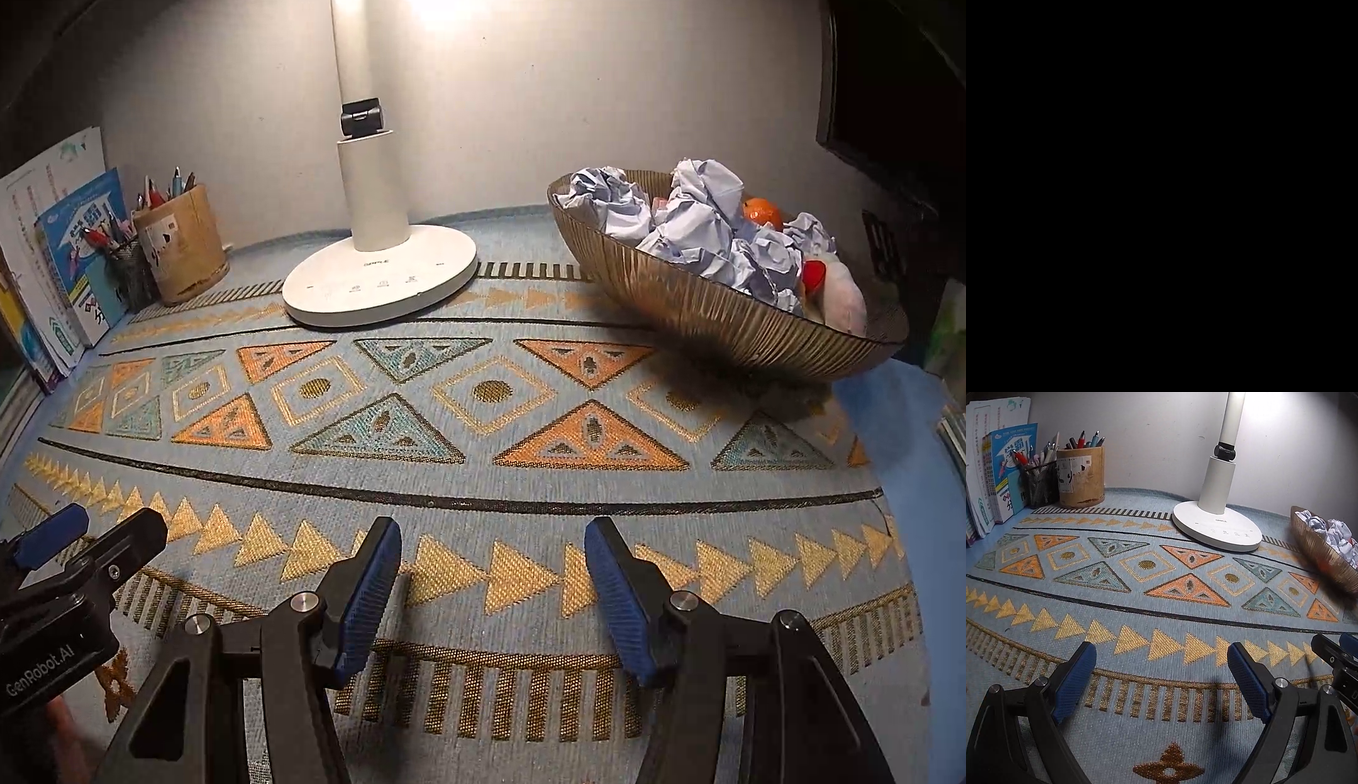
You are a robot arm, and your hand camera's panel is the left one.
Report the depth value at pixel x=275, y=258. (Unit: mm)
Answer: Approx. 369 millimetres
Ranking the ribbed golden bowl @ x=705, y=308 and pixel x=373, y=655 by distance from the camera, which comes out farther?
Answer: The ribbed golden bowl @ x=705, y=308
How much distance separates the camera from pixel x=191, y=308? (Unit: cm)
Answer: Approx. 31.8 centimetres
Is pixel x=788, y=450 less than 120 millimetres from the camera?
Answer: No
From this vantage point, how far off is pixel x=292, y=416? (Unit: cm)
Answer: Approx. 18.9 centimetres
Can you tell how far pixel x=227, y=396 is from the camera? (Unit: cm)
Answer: Approx. 20.6 centimetres
